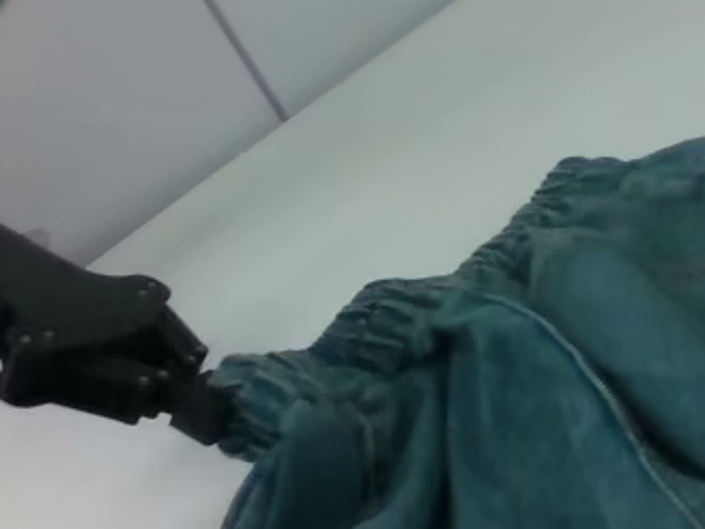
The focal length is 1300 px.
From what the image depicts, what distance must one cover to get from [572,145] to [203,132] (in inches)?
13.27

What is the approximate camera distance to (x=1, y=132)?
33.54 inches

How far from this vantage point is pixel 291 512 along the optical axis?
0.47 m

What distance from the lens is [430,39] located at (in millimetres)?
900

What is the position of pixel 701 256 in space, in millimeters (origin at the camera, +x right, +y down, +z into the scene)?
(134, -3, 493)

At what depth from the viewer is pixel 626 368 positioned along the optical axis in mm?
444

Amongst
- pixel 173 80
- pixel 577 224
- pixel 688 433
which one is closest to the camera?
pixel 688 433

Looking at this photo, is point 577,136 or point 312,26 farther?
point 312,26

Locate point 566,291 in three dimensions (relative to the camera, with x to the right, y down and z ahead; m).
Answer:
(0.081, 0.010, 0.491)

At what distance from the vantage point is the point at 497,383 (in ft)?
1.58

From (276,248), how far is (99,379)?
265 millimetres

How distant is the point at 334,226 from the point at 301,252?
0.078 feet

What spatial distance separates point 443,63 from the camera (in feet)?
2.79

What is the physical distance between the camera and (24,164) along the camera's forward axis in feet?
2.84

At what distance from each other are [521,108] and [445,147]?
0.05 metres

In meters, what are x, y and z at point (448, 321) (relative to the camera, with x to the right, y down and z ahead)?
(0.037, 0.022, 0.505)

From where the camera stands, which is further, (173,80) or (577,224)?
(173,80)

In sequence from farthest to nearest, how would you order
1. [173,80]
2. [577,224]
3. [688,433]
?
[173,80], [577,224], [688,433]

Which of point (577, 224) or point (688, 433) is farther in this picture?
point (577, 224)

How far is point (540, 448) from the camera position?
1.480ft

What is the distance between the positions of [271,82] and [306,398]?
0.46 metres

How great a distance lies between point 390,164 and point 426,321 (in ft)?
0.86

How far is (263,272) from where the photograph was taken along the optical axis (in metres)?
0.73
